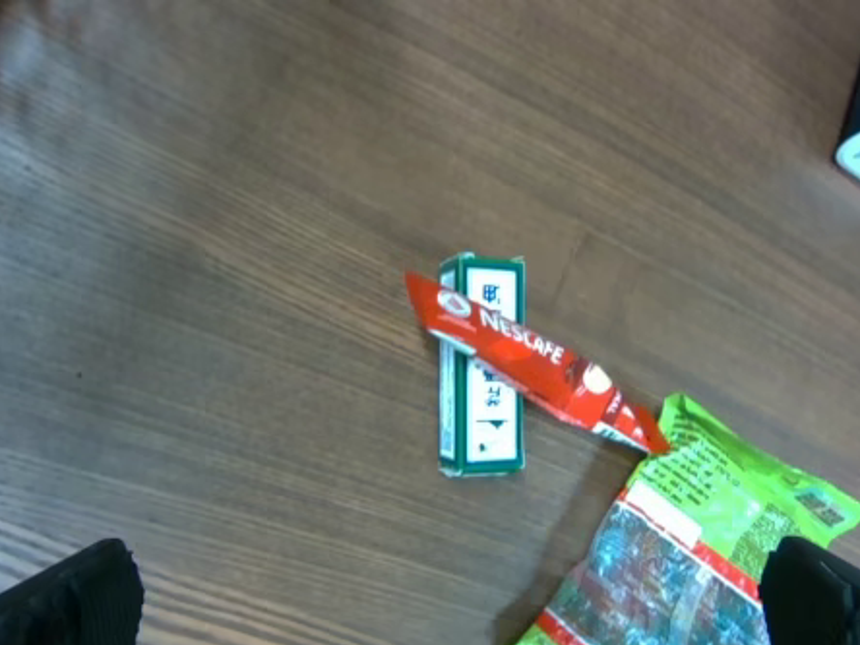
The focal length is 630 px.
Sweeping your eyes right to left across the picture, which one do you see second, the green packet at (752, 500) or the red coffee stick sachet at (551, 374)? Answer in JSON.

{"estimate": "the red coffee stick sachet"}

Pulling the green packet at (752, 500) to centre it in the picture: is the leading edge its left or right side? Answer in JSON.

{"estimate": "left"}

Which side of the photo, top or bottom, should a crop start from so that the red coffee stick sachet at (551, 374) disappears before the green packet at (752, 500)? Answer in JSON.

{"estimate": "top"}

Measuring in pixels up from the bottom edge of the photo, is the red coffee stick sachet at (551, 374) at a greater height than the green packet at (752, 500)? Answer in JSON.

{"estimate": "yes"}

